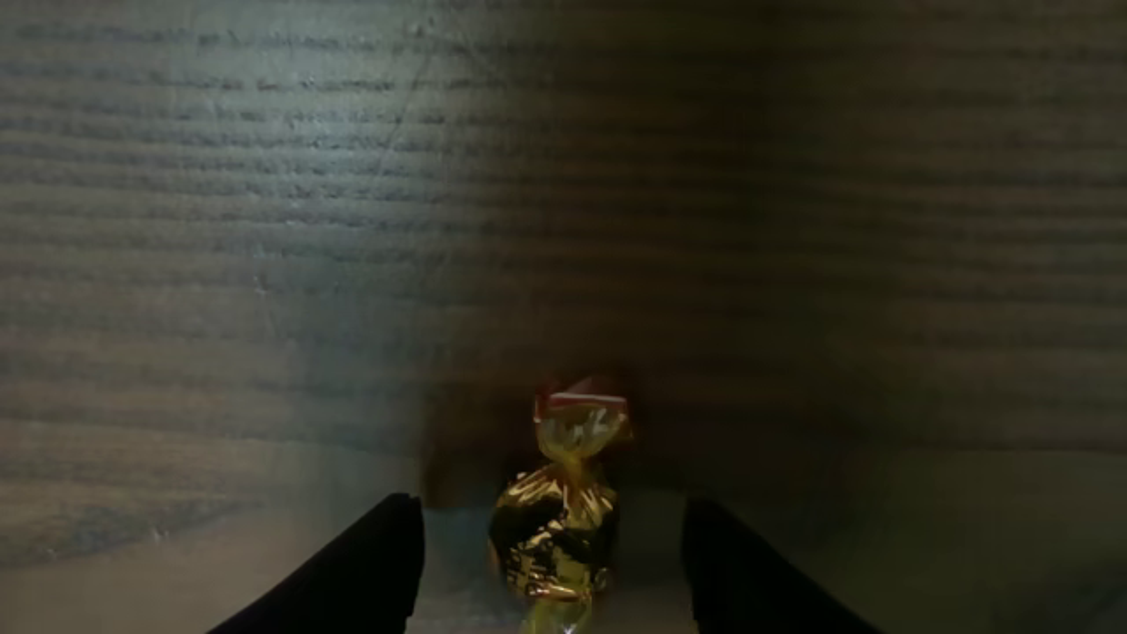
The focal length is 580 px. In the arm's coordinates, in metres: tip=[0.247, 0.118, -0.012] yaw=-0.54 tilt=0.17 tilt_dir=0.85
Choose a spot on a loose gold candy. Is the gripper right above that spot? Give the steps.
Loose gold candy: at (559, 529)
Spot straight below the gripper: (562, 499)
Gap right in the image ≈ -0.001 m
Gap up in the image ≈ -0.001 m
Image right, in the arm's axes = (cos(yaw), sin(yaw)) = (cos(-0.54), sin(-0.54)) = (0.858, -0.514)
Image up, in the arm's axes = (-sin(yaw), cos(yaw)) = (0.514, 0.858)
Move = gap right × image right + gap up × image up = -0.001 × (0.858, -0.514) + (-0.001) × (0.514, 0.858) = (-0.001, 0.000) m
New position = tip + move = (0.247, 0.118) + (-0.001, 0.000) = (0.246, 0.118) m
Distance to move = √((-0.001)² + 0.000²) = 0.001 m
Lined up (within 0.02 m)? 0.001 < 0.02, so yes
